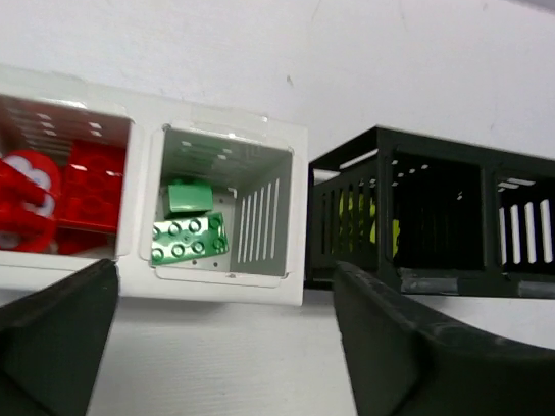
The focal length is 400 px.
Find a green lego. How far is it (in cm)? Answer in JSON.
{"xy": [199, 237], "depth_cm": 30.0}
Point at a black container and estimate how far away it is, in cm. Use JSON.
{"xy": [442, 216], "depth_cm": 31.1}
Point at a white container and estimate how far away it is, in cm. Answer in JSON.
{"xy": [2, 109], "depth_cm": 20.4}
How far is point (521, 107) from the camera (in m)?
0.491
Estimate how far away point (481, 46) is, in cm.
48.1
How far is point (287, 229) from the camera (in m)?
0.228
